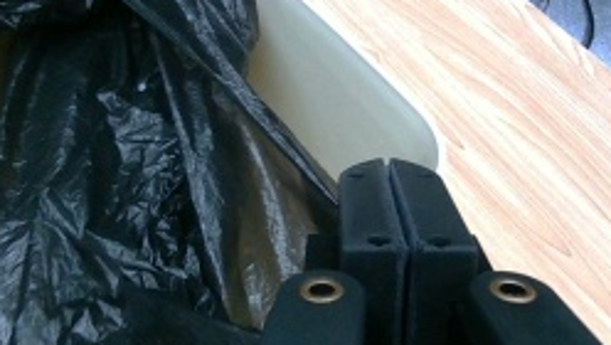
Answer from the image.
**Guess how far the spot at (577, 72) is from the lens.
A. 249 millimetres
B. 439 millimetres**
B.

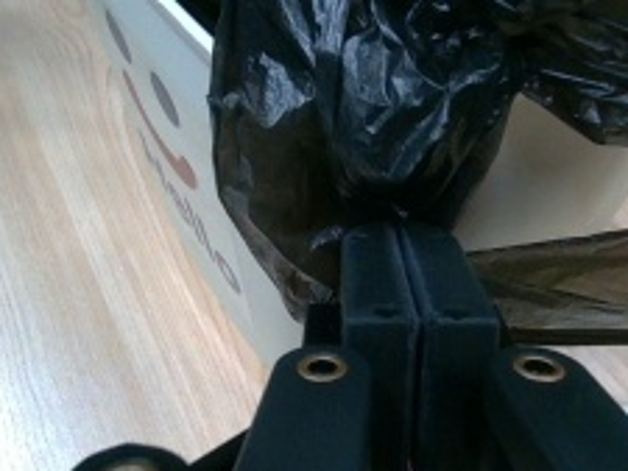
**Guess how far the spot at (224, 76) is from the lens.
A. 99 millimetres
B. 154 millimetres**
A.

